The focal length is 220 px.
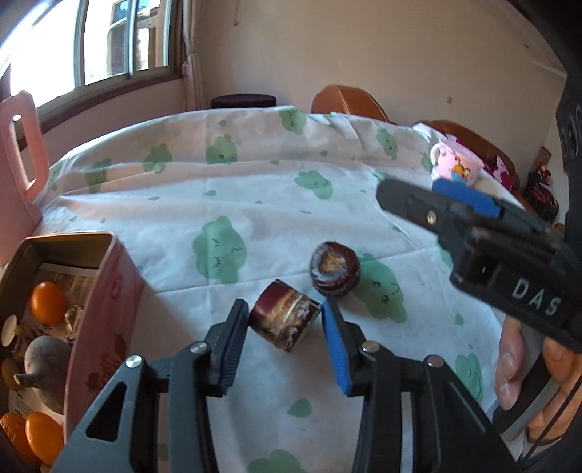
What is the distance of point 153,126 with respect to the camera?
0.25 metres

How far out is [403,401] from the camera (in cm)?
10.1

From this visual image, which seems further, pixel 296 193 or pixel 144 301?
pixel 296 193

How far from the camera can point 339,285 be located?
0.459ft

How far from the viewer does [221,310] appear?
0.14 m

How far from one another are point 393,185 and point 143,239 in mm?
200

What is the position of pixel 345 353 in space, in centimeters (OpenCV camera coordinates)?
(2.3, 3.9, 7.5)

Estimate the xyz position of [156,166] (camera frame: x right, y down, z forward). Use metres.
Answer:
(-0.164, -0.106, 0.237)

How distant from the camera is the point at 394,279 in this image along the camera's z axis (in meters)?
0.17

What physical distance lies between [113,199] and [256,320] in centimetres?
23.0

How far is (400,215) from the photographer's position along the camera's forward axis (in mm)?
98

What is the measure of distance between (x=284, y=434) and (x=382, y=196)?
0.14m

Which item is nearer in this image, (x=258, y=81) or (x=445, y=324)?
(x=445, y=324)

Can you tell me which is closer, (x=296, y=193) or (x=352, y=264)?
(x=352, y=264)

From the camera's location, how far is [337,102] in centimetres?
114.8

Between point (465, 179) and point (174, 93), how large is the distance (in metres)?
2.21

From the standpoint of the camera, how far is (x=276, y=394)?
105mm

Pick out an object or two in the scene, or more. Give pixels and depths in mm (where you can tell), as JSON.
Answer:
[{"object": "counter", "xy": [226, 196], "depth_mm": 227}, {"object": "round dark fruit", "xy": [335, 269], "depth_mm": 145}, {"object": "grey fruit", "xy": [45, 358]}]
